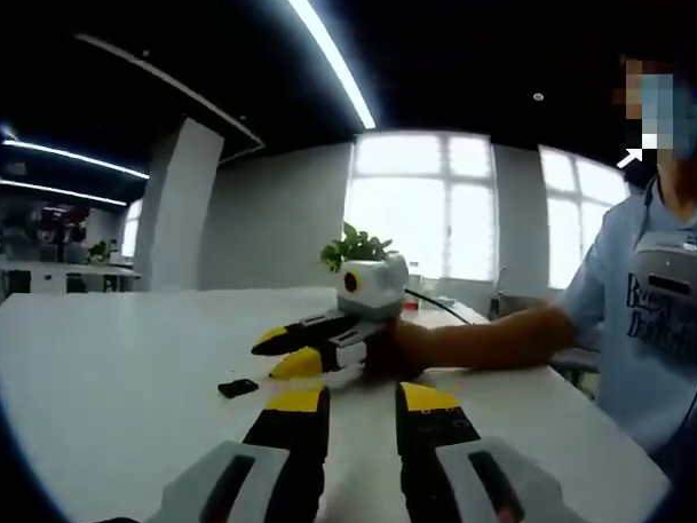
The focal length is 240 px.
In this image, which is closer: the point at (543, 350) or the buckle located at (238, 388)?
buckle located at (238, 388)
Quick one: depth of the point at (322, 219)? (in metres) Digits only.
2.501
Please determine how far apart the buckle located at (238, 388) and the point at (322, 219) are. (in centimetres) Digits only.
237.7
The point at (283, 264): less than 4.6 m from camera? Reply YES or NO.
YES.
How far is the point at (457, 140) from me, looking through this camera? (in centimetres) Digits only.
211.8
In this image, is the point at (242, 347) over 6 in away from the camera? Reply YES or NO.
YES.
